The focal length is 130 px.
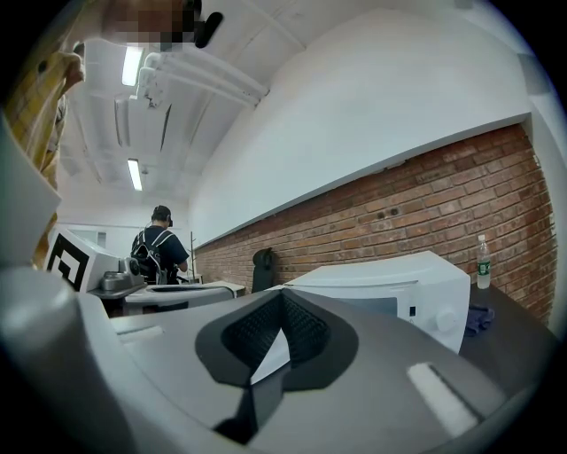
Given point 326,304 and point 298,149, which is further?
point 298,149

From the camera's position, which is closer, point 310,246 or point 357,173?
point 357,173

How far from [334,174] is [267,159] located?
0.651m

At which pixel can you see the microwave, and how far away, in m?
[390,287], 0.215 m

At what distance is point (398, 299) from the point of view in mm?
201

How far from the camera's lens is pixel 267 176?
1.062 meters

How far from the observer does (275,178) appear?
98.7 centimetres

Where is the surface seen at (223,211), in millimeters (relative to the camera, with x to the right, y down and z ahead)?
(-794, -185, 1680)

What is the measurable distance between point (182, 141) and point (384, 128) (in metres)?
2.959

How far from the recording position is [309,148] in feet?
2.553

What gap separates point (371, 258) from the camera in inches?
25.01

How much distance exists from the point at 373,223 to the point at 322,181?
0.366 metres

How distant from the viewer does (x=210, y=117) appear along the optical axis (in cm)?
160.0

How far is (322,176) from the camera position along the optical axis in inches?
28.17

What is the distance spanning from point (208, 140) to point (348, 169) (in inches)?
100.79

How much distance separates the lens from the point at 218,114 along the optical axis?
1587mm

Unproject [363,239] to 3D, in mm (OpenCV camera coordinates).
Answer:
(441, 80, 673)

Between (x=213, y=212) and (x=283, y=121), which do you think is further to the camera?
(x=213, y=212)
